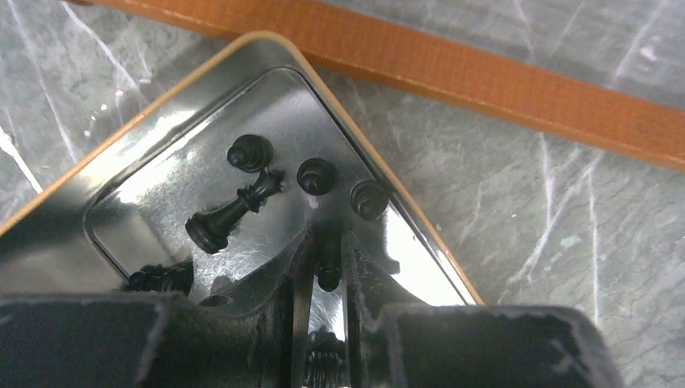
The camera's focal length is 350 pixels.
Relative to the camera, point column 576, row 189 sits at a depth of 156 mm.
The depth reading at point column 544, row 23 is 143 mm.
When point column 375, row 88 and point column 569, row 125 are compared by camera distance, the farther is point column 375, row 88.
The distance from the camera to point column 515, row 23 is 143 mm.
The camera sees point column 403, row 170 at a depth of 152 mm.
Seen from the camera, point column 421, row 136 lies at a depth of 150 mm.
